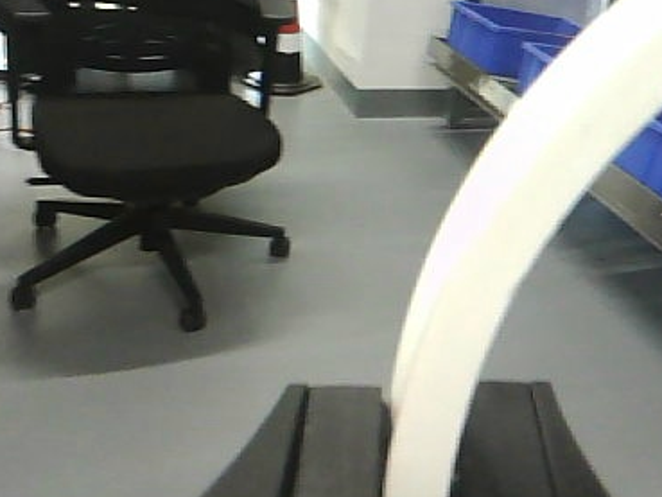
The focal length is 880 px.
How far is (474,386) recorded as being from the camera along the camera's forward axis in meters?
0.088

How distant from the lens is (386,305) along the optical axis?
2.119 meters

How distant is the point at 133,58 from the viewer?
211.9cm

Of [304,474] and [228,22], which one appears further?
[228,22]

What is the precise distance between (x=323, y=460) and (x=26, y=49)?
6.741 feet

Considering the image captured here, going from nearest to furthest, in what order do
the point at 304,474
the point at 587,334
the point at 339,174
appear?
the point at 304,474
the point at 587,334
the point at 339,174

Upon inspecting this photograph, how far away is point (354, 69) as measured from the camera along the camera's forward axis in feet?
10.209

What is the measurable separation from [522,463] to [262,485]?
0.026 m

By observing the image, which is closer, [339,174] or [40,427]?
[40,427]

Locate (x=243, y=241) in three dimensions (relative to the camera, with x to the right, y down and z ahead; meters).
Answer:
(-0.228, -0.019, 2.339)

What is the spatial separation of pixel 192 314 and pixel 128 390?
0.230 m

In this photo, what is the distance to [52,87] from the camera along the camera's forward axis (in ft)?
6.823

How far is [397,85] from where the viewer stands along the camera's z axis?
314.7 centimetres

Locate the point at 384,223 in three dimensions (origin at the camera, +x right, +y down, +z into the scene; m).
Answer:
(0.145, -0.069, 2.481)

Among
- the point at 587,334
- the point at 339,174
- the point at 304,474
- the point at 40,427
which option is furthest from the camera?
the point at 339,174

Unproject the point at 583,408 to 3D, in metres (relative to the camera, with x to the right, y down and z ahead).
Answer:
(0.523, 0.332, 1.860)

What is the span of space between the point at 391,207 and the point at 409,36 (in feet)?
2.605

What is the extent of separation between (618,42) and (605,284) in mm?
2321

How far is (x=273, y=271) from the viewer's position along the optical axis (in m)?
2.212

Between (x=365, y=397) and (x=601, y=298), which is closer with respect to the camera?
(x=365, y=397)

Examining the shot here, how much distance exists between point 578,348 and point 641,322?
0.231m

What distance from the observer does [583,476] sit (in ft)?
0.291

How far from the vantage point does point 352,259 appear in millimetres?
2296
